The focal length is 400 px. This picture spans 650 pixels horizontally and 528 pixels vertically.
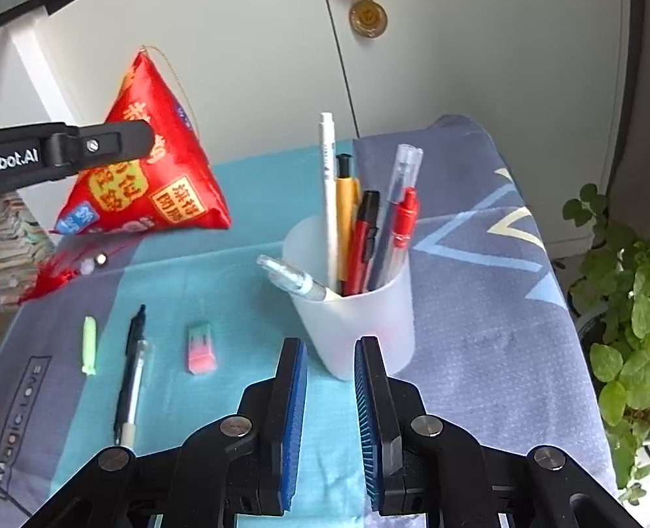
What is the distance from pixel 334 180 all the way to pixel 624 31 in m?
0.691

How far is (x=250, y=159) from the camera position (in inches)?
19.96

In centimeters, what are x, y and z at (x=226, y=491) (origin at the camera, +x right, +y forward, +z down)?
(-1.8, 6.5, 4.3)

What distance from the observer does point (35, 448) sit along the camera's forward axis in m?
0.266

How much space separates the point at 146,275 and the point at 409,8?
0.528 m

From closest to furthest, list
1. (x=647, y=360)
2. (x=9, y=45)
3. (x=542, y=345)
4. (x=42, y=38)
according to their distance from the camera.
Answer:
(x=542, y=345), (x=647, y=360), (x=9, y=45), (x=42, y=38)

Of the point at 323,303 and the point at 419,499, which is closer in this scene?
the point at 419,499

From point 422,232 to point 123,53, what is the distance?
0.606m

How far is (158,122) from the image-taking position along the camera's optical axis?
364 millimetres

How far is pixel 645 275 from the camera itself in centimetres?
35.0

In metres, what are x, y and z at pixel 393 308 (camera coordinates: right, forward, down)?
(0.036, 0.211, 0.024)

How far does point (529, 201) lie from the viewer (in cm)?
77.7

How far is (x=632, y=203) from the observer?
2.308 ft

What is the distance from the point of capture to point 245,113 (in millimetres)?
670

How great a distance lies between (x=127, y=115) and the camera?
1.152ft

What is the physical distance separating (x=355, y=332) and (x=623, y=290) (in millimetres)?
424

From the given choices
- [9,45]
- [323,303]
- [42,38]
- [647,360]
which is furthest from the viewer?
[42,38]

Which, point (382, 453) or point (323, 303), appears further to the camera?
point (323, 303)

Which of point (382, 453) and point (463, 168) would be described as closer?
point (382, 453)

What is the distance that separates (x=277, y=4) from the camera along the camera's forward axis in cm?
52.7

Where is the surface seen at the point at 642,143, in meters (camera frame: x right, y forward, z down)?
(0.654, 0.614, -0.239)

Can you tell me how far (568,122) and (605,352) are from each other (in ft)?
1.527

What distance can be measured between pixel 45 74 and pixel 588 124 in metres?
1.056
